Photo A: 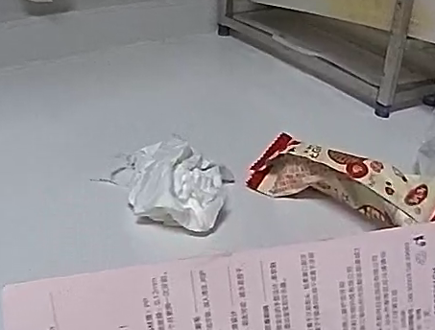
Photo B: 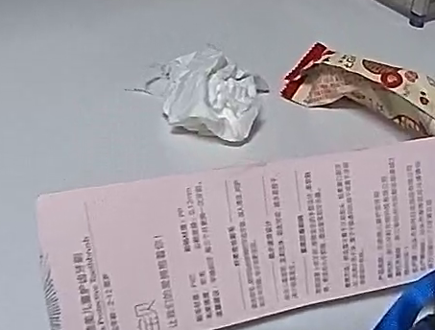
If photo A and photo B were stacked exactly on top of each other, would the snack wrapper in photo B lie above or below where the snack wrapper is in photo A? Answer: above
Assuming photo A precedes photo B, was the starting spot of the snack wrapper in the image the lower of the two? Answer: yes
